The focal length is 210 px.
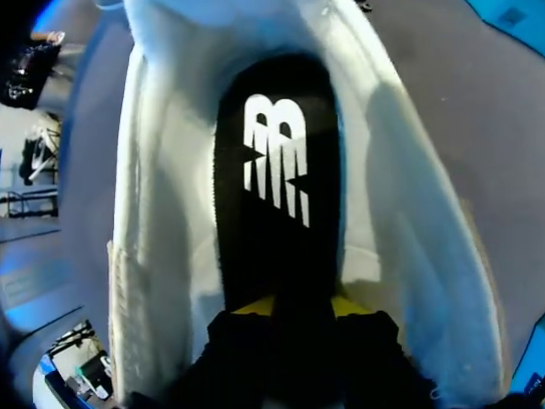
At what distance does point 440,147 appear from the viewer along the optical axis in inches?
4.12

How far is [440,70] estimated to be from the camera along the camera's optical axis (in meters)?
0.100

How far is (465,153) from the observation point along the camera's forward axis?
0.327 ft

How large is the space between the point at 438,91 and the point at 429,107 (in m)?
0.020

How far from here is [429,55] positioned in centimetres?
10.1

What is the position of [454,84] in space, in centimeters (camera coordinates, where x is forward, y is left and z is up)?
(9.8, -13.5, 9.9)

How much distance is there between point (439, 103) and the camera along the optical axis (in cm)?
10.3

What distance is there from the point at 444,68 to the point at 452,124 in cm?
5.3

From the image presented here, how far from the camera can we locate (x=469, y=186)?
0.328 feet

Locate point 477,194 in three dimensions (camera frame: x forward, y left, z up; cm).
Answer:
(9.8, -14.6, 1.0)

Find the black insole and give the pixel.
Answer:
[281, 170]

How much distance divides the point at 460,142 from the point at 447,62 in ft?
0.246

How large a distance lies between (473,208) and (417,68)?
0.368 feet

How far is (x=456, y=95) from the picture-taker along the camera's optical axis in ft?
0.322

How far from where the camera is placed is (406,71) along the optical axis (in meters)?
0.107
